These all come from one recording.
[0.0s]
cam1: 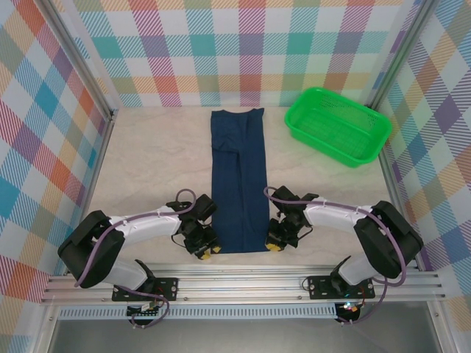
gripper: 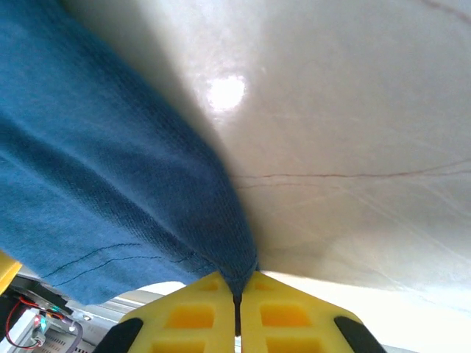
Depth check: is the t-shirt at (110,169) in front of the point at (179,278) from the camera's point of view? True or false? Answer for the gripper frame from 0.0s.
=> true
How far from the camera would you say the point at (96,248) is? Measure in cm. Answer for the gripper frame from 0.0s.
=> approximately 10.9 cm
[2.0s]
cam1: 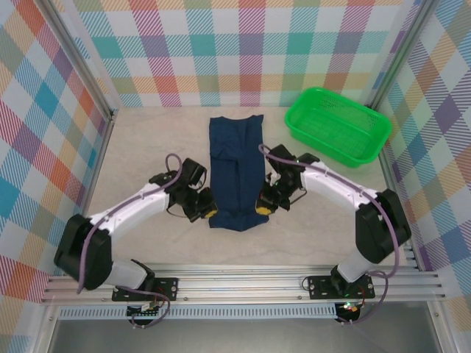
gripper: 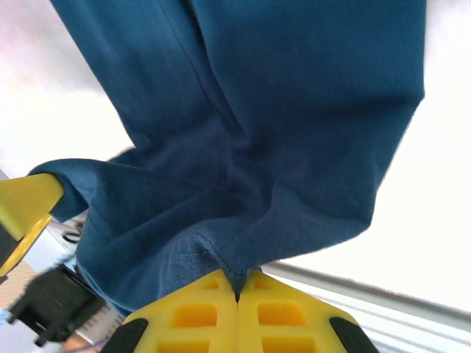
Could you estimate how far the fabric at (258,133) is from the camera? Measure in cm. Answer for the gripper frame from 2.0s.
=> approximately 17.2 cm
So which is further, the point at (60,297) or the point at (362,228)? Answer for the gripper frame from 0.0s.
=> the point at (60,297)
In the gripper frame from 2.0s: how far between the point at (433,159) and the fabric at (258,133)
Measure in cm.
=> approximately 9.1 cm
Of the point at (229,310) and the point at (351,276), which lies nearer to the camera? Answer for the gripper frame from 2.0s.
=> the point at (229,310)
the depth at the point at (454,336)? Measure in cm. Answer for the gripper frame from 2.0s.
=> approximately 21.4 cm
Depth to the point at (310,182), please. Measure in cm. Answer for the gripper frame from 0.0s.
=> approximately 6.0 cm
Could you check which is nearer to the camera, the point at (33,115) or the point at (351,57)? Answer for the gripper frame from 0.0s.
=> the point at (351,57)
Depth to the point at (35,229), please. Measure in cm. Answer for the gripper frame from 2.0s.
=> approximately 16.3 cm
